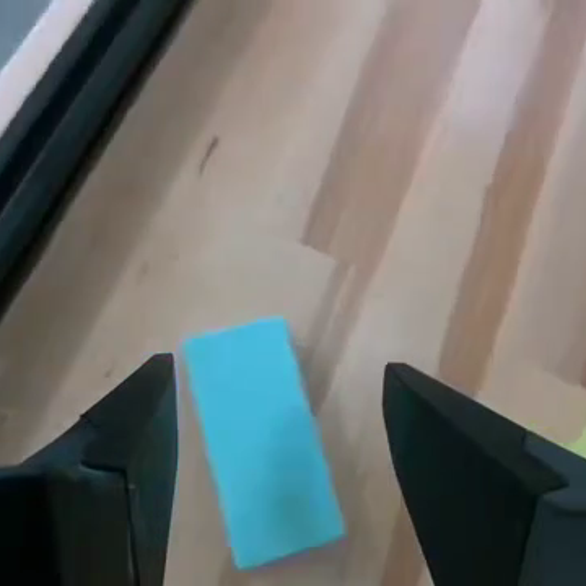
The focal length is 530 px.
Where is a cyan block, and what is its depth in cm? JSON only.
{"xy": [277, 497], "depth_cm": 13.5}
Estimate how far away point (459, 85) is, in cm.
19.3
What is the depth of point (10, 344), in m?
0.15
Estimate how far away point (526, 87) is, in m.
0.20
